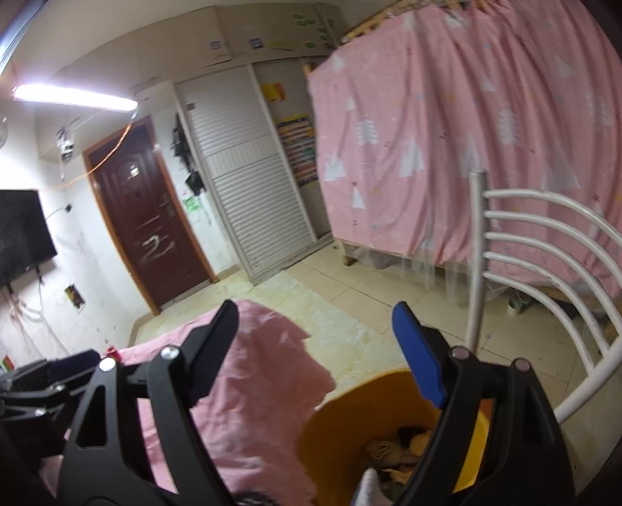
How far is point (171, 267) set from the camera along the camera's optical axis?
7.522ft

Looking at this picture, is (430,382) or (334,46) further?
(334,46)

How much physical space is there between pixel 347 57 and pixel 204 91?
4.162 feet

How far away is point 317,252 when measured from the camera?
2.36m

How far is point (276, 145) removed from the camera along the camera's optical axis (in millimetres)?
2018

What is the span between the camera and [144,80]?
4.066 ft

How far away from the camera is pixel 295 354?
32.4 centimetres

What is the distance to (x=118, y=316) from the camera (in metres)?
1.76

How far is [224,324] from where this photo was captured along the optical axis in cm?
9.5

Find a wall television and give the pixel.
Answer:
(23, 234)

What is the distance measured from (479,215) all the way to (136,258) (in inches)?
111.19

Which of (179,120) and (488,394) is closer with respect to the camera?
(488,394)

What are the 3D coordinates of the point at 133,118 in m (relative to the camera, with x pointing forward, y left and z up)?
(1.669, 1.865, 1.300)

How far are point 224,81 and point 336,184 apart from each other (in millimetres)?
1422

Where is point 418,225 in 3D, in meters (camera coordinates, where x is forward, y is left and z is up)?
(1.143, -0.525, 0.103)

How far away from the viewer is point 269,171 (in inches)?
80.21

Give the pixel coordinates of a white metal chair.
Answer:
[545, 248]

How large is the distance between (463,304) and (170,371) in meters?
1.31

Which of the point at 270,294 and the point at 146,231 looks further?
the point at 146,231
